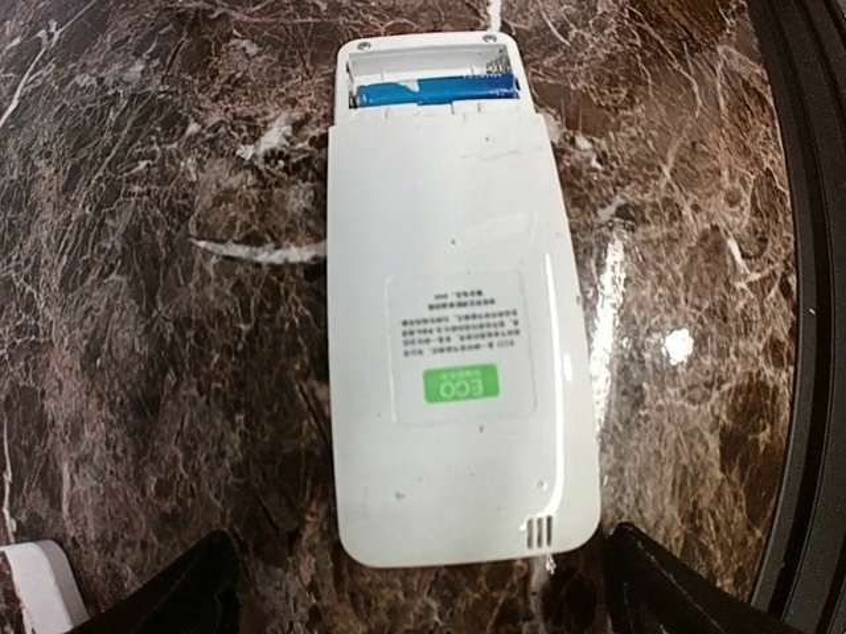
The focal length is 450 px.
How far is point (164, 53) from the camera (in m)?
0.14
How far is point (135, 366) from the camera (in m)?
0.11
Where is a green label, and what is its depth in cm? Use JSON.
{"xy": [471, 382], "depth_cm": 8.8}
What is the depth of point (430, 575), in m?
0.10
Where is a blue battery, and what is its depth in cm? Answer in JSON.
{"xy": [436, 91], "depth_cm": 10.8}
